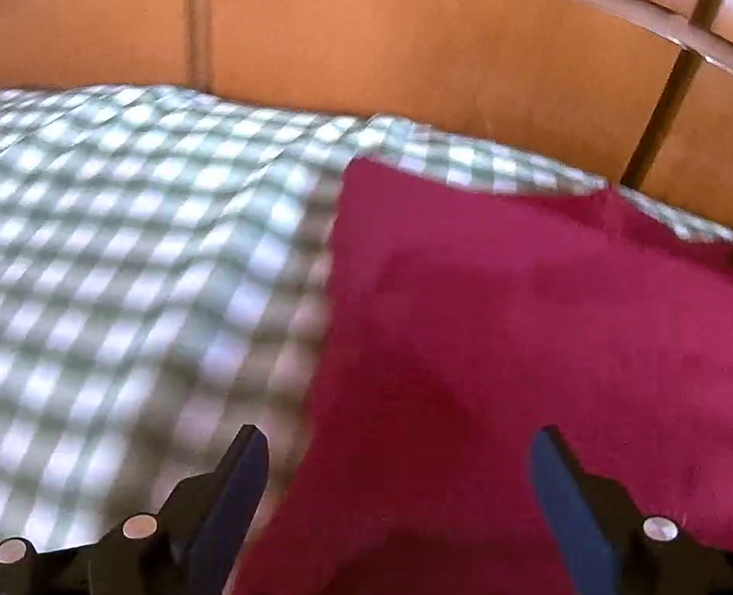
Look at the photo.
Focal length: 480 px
Of the red garment at x=590, y=384 and the checked cloth at x=7, y=277, the shallower in depth is the red garment.
The surface at x=399, y=517 has a depth from the camera of 13.6 centimeters.
Of the surface at x=326, y=167 and the surface at x=648, y=295, the one sitting further away is the surface at x=326, y=167.
Of the surface at x=486, y=82 and the surface at x=143, y=488, the one nearer the lens is the surface at x=143, y=488.
